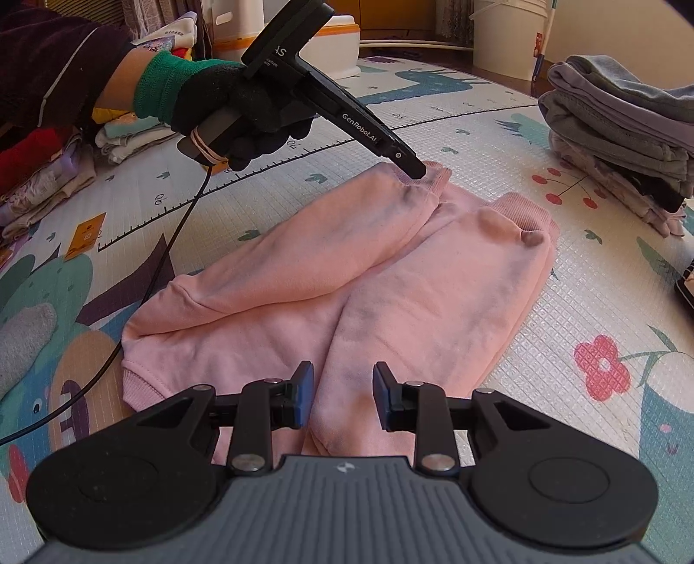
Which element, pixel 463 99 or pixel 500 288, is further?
pixel 463 99

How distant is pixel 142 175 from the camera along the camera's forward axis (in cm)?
42.5

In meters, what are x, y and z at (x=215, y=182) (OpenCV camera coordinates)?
(-0.161, -0.139, 0.369)

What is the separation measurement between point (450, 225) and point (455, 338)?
0.351ft

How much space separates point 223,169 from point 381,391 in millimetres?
385

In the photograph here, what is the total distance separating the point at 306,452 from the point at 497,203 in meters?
0.249

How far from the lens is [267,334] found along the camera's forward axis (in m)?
0.212

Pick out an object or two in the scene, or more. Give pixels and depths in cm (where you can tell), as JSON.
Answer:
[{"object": "black cable", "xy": [146, 297]}, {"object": "pink garment", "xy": [391, 295], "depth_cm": 20.7}]

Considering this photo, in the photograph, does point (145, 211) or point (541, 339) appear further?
point (145, 211)

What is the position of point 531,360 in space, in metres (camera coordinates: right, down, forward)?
(0.129, 0.046, 0.192)

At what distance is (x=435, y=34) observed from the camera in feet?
4.373

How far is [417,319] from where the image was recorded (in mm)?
196

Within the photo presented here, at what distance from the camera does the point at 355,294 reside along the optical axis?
21.7 cm

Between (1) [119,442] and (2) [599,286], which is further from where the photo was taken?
(2) [599,286]

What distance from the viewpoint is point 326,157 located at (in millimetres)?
388

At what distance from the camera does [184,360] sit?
0.199m

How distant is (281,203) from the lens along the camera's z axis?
32.4cm

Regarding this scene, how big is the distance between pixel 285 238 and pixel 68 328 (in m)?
0.238
